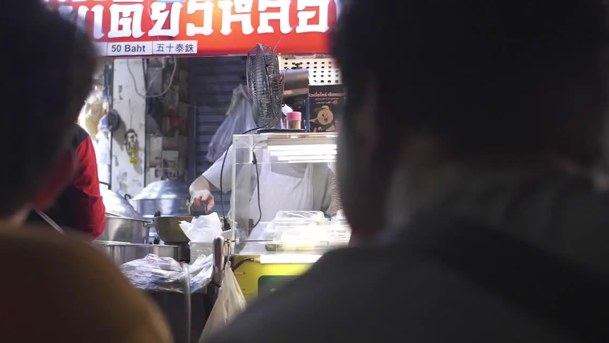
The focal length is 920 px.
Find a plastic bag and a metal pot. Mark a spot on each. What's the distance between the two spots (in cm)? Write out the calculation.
Plastic bag: at (168, 274), depth ≈ 417.7 cm
Metal pot: at (136, 251), depth ≈ 487.5 cm
Difference across the image ≈ 24.9 cm
Depth difference = 487.5 - 417.7 = 69.8 cm
Straight-line distance = sqrt(difference across the image^2 + depth difference^2) = sqrt(24.9^2 + 69.8^2) = 74.1 cm
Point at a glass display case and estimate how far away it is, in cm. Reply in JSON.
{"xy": [284, 196], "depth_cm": 472.8}
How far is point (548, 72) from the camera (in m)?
2.10
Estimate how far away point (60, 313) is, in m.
2.15
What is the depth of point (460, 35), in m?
2.10
